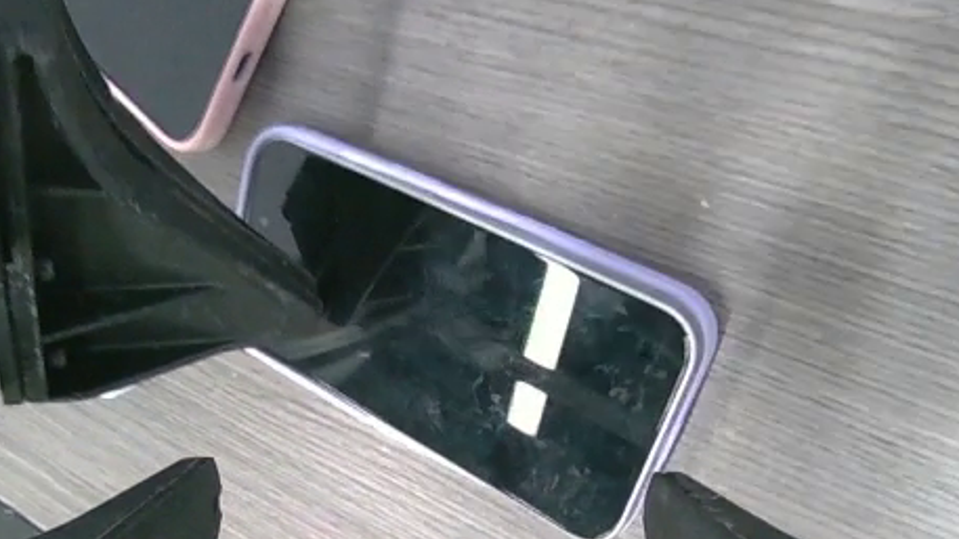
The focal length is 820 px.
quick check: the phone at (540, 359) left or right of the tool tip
My answer: right.
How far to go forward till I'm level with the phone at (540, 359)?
I'd say 6.6 centimetres.
